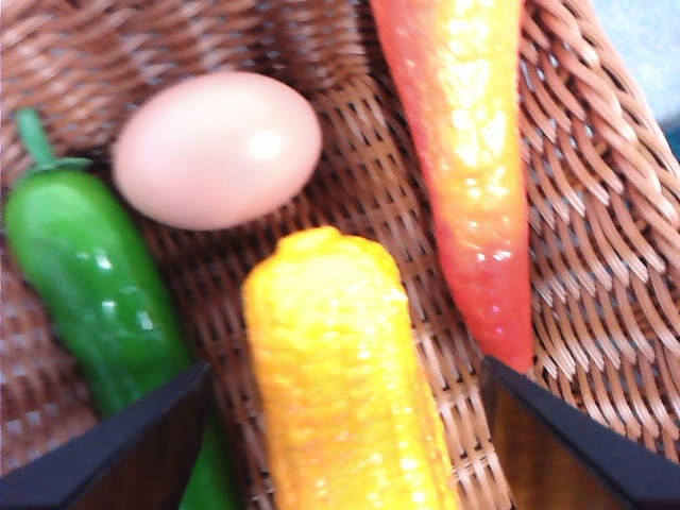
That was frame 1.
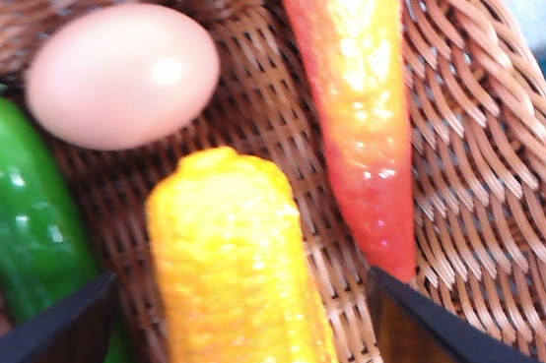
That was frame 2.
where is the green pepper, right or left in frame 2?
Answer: left
